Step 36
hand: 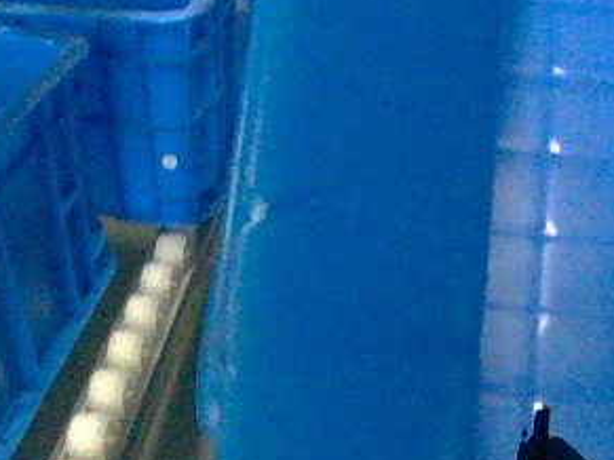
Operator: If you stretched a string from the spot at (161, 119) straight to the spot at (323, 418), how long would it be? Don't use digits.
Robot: fifty-six centimetres
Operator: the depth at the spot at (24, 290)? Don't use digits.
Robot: forty-nine centimetres
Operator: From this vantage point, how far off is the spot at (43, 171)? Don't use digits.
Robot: forty-nine centimetres
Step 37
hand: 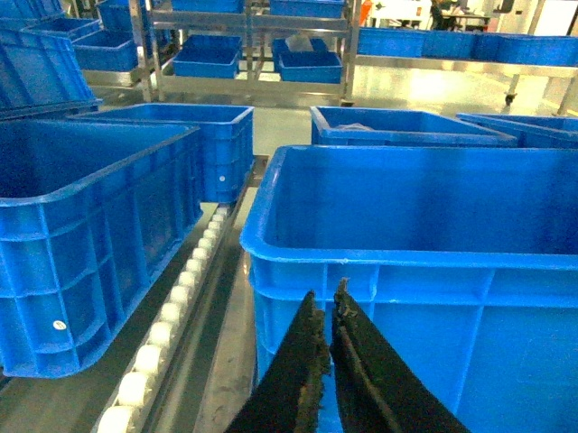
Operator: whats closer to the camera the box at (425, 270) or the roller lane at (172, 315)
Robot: the box
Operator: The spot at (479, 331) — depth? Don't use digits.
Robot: twenty-two centimetres
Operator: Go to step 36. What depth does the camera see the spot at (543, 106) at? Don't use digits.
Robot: twenty-two centimetres
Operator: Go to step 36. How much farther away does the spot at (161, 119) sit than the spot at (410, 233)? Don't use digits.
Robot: fifty-four centimetres
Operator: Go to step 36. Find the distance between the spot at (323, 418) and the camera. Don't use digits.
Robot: six centimetres
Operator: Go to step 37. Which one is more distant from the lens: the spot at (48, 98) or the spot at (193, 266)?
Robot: the spot at (48, 98)
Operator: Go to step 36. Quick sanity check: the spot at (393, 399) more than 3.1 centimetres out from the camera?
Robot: yes
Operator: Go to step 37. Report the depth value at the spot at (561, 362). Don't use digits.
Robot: twenty-three centimetres
